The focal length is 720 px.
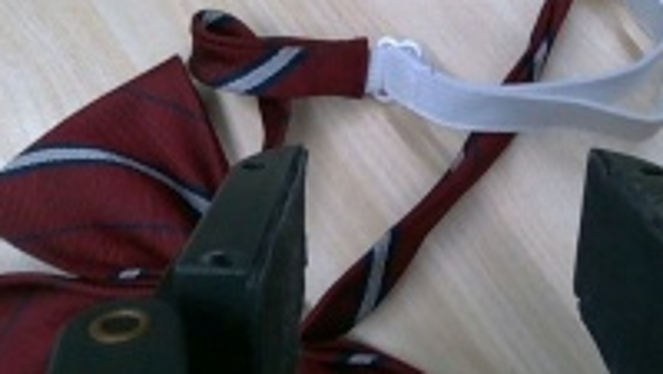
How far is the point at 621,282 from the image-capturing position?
3.36 inches

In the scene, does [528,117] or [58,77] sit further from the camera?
[58,77]

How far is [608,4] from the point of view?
0.557 ft

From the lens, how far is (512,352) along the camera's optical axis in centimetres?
15.5

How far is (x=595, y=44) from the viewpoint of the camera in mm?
168

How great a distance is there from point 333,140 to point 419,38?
3.3 cm

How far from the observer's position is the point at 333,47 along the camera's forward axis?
16.0 cm

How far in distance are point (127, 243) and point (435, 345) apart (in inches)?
2.77

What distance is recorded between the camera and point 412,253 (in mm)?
160

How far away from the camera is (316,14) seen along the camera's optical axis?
18.1cm

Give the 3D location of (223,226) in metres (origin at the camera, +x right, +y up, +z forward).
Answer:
(-0.012, -0.004, 0.080)

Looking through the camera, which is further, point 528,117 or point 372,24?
point 372,24

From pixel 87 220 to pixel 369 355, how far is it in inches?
2.67

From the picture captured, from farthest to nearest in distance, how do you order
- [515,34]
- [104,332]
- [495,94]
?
[515,34] → [495,94] → [104,332]

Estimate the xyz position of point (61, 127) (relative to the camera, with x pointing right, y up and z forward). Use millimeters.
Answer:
(-62, 14, 169)

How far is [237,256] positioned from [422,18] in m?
0.117

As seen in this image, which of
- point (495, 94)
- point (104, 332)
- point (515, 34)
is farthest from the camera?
point (515, 34)

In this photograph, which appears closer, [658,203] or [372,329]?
[658,203]

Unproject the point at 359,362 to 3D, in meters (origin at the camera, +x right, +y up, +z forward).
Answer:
(0.006, -0.037, 0.153)

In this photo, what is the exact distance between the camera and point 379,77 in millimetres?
168

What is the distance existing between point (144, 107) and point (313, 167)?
0.042 m

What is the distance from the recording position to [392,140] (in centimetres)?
17.0

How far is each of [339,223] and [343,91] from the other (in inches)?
1.20
